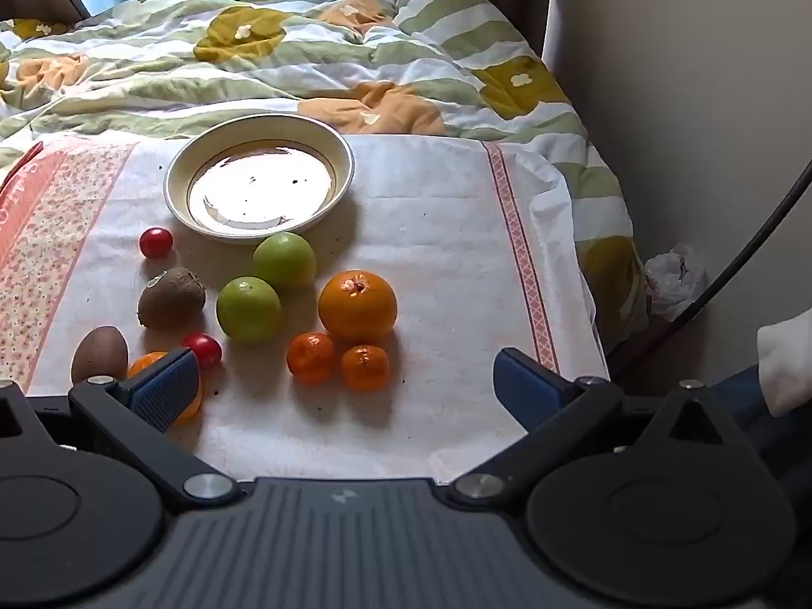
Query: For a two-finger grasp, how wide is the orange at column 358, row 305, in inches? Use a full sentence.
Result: The real-world width of the orange at column 358, row 305 is close to 2.4 inches.
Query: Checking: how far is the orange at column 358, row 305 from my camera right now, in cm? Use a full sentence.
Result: The distance from the camera to the orange at column 358, row 305 is 34.7 centimeters.
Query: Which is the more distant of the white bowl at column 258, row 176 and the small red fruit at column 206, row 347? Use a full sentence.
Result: Comparing the white bowl at column 258, row 176 with the small red fruit at column 206, row 347, the object at greater depth is the white bowl.
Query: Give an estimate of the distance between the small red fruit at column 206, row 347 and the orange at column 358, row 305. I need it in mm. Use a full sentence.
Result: The estimated distance from the orange at column 358, row 305 to the small red fruit at column 206, row 347 is 125 millimeters.
